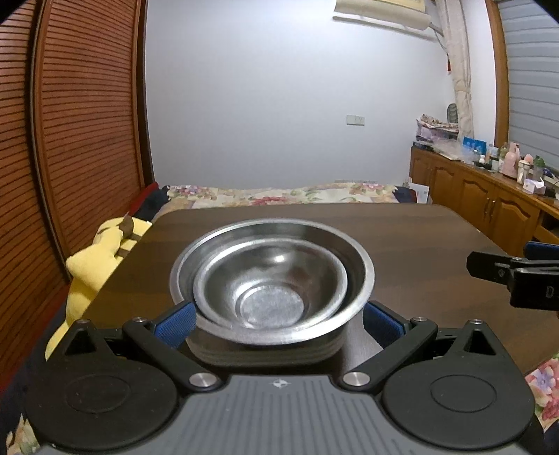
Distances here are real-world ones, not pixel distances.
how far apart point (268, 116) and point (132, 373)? 7.5 feet
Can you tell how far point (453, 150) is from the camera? 5.3 feet
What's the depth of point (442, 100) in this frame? 6.4 feet
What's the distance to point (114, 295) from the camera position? 1.0 feet
